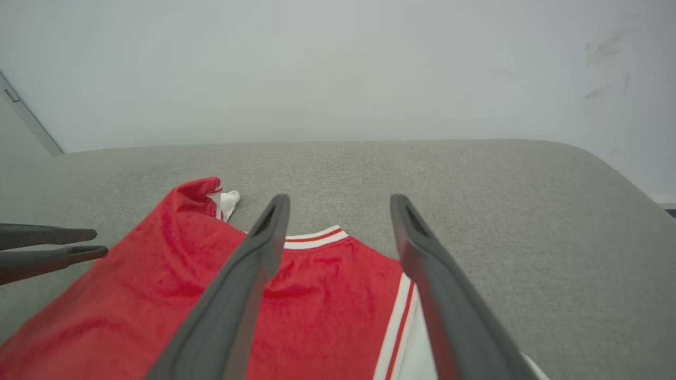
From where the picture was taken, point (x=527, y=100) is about 52.4 centimeters away.
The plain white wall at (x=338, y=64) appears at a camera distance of 51.9 centimeters.
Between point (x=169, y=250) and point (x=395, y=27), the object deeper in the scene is point (x=395, y=27).
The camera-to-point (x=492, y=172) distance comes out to 34.1 centimeters.
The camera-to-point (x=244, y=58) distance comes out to 53.2 centimeters.
